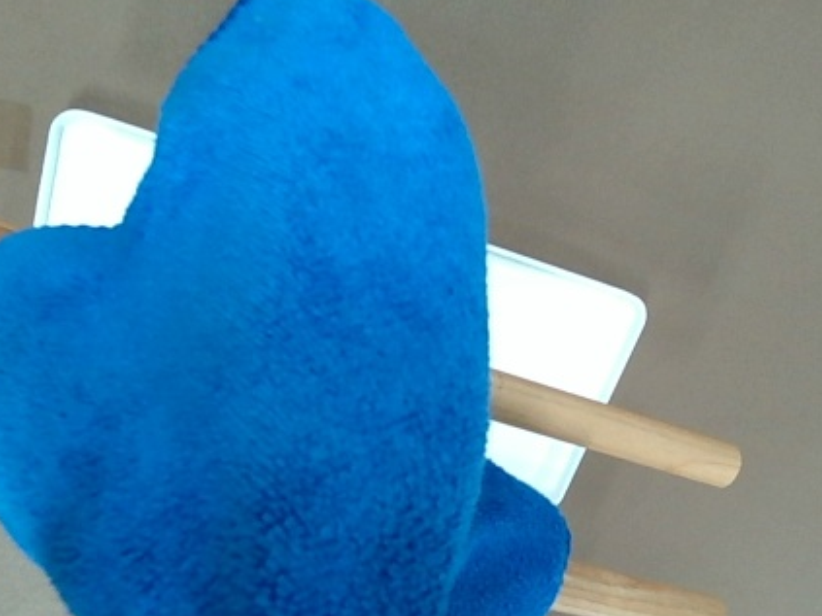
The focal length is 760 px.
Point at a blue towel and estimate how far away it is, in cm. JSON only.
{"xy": [224, 393], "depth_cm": 13.7}
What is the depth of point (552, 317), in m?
0.310
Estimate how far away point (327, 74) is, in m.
0.168
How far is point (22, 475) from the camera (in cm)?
14.1
